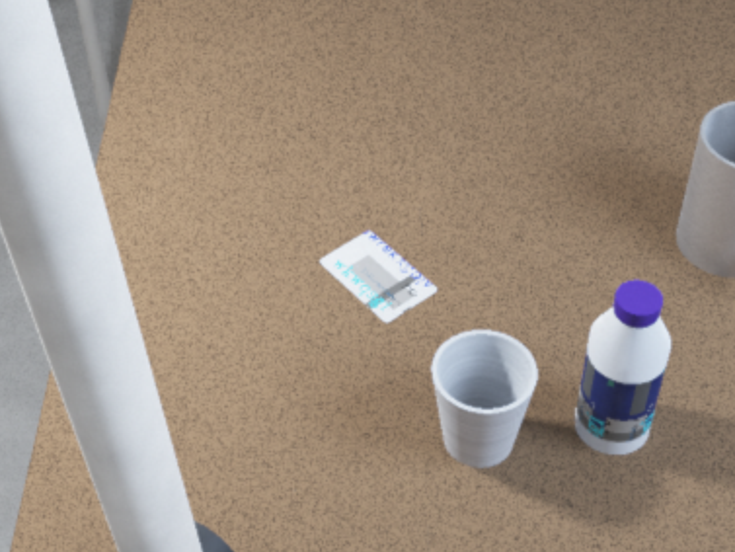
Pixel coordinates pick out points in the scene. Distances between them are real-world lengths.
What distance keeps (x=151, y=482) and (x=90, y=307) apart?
132 millimetres

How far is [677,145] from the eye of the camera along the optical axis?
3.771 feet

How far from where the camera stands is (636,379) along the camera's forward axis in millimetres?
869

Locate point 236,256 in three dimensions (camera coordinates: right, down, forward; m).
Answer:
(-0.108, -0.016, 1.066)

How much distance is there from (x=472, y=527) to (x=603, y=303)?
0.756 feet

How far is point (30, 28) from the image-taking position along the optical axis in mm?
447

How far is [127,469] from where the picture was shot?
2.051ft

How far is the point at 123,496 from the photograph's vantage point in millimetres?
641

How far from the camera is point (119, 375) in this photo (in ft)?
1.903

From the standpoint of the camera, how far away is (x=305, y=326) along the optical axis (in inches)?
39.97

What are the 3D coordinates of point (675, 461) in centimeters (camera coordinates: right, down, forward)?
(21.6, 13.0, 93.1)

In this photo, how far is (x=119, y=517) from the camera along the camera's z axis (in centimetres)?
65.7
